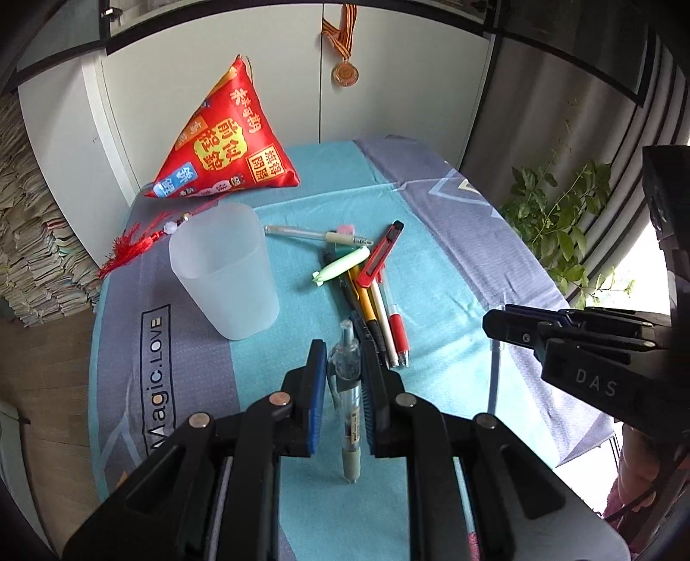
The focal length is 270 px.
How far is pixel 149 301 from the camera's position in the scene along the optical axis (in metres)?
0.23

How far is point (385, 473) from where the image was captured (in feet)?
0.53

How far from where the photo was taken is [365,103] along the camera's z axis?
590 mm

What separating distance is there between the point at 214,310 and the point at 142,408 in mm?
128

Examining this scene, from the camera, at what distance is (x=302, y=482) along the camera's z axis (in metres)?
0.15

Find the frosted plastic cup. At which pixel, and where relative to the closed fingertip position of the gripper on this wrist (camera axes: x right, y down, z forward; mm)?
(224,271), offset (-75, -41, 20)

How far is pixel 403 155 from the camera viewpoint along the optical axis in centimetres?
44.2

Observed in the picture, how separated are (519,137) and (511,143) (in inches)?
1.65

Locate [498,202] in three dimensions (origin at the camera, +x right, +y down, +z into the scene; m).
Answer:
(0.538, -0.281, 0.793)

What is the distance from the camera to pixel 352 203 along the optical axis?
341mm

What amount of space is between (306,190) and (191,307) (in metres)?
0.22

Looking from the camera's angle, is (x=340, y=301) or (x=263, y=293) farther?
(x=340, y=301)

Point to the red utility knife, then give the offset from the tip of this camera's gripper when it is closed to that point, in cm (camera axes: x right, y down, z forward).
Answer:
[382,254], offset (3.8, -6.3, 14.5)

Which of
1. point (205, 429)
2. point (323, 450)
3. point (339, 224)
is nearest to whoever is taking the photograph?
point (205, 429)

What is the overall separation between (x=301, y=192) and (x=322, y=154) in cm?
12.2

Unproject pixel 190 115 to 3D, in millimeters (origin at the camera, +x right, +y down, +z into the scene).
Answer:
(-367, -391, 452)

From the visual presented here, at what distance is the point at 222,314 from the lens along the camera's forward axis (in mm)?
183

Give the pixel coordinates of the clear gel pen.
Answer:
(349, 389)

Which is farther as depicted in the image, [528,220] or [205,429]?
[528,220]

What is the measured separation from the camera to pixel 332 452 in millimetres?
170
